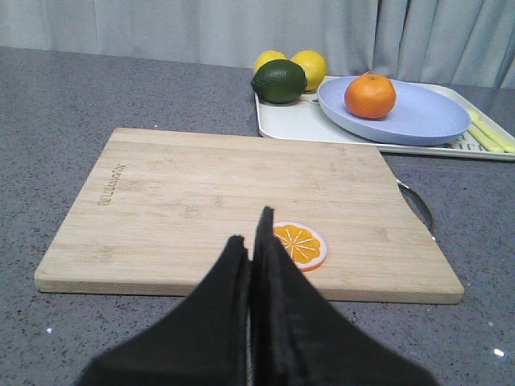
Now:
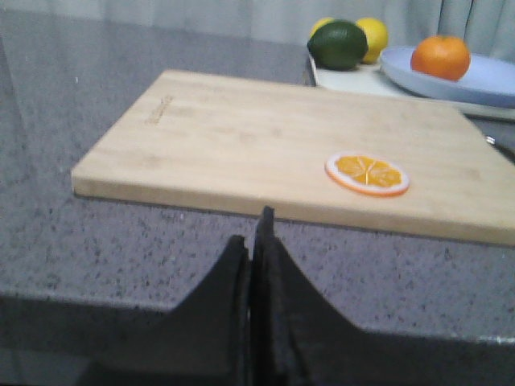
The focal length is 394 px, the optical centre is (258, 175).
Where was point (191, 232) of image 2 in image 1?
[142, 320]
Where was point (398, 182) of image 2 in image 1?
[317, 254]
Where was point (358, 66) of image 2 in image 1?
[299, 98]
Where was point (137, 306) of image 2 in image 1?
out of view
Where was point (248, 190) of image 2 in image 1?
[191, 277]
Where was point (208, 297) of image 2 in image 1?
on the gripper
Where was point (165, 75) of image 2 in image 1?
[115, 137]
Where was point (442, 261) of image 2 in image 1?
hidden
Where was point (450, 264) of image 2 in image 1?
hidden
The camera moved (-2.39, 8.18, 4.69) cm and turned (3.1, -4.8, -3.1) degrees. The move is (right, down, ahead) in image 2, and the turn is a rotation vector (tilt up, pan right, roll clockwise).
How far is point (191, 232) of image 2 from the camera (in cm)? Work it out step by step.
Match in image 1: (142, 320)
Lens distortion: small
Corrected for the turn = (142, 320) rotated by (-3.1, 4.8, 3.1) degrees = (167, 336)
Parallax in y = 336 - 232 = 104 px
Pixels from centre = 336 - 175 = 161 px
Depth = (focal length * move down - pixels from centre * move ahead) / parallax = (394 * 8.18 - 161 * 4.69) / 104 = (3222.92 - 755.09) / 104 = 2467.83 / 104 = 23.7 cm
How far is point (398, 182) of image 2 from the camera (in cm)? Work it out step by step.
Match in image 1: (317, 254)
Lens distortion: small
Corrected for the turn = (317, 254) rotated by (-3.1, 4.8, 3.1) degrees = (347, 282)
Parallax in y = 282 - 182 = 100 px
Pixels from centre = 282 - 175 = 107 px
Depth = (focal length * move down - pixels from centre * move ahead) / parallax = (394 * 8.18 - 107 * 4.69) / 100 = (3222.92 - 501.83) / 100 = 2721.09 / 100 = 27.2 cm
